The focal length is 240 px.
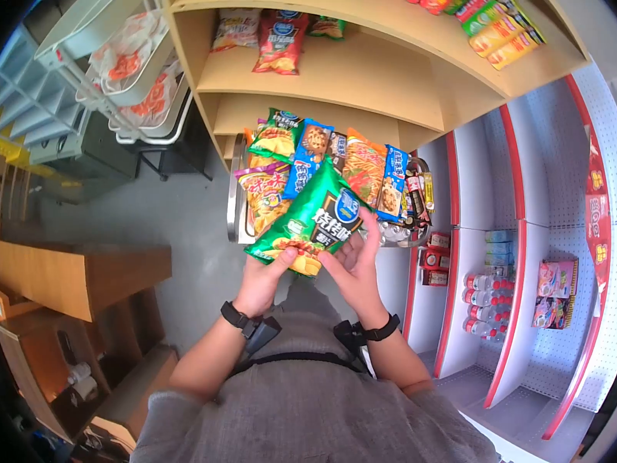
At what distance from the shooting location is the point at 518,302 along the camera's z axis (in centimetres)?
51.0

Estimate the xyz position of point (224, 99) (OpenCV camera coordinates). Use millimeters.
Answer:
(-363, -554, 849)

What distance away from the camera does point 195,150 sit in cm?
105.9

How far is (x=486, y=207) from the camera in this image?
86.7cm

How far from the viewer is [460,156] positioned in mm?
853

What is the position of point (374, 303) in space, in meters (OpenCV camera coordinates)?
(0.105, 0.117, 0.361)

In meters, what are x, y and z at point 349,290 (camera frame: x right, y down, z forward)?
(0.063, 0.091, 0.354)

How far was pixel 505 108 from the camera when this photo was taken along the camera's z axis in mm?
542

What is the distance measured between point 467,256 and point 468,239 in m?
0.07

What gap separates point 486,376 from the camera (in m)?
0.80

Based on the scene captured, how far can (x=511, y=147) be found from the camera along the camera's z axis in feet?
1.80

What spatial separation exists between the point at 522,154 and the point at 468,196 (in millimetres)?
344

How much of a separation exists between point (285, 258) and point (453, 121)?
0.75m

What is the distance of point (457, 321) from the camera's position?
32.25 inches

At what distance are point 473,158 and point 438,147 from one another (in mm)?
230

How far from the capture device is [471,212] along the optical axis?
843 millimetres

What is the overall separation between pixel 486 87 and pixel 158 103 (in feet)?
3.72

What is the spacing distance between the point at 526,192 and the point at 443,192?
573mm
